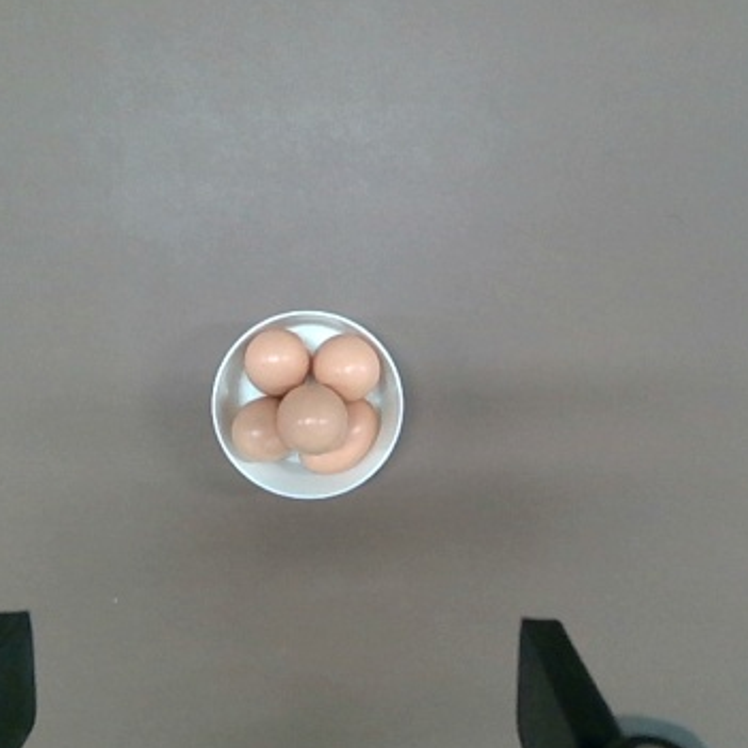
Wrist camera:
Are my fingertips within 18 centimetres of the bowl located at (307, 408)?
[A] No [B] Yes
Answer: A
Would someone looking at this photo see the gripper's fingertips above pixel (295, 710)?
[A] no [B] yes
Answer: B
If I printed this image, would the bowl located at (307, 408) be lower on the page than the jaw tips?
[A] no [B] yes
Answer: A
